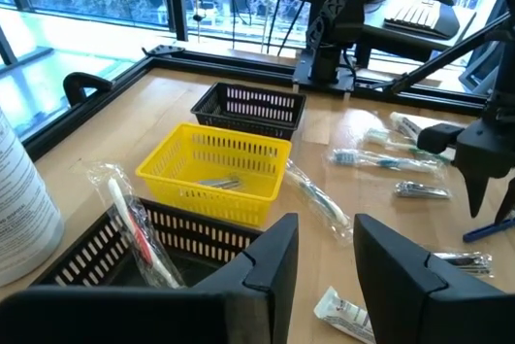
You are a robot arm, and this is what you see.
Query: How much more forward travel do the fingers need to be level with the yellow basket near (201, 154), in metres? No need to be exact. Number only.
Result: 0.31
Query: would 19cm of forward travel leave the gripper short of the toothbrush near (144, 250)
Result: no
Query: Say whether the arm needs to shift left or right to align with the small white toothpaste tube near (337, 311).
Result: right
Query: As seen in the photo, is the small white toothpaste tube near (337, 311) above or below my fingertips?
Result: below
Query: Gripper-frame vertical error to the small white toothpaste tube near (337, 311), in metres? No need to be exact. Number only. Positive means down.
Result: 0.15
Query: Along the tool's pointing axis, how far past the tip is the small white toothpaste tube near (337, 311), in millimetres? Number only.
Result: 121
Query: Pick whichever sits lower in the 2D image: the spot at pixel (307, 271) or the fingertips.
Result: the spot at pixel (307, 271)
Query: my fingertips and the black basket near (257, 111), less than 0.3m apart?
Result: no
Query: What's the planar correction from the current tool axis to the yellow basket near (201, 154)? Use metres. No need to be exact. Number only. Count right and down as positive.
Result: [-0.14, 0.07]
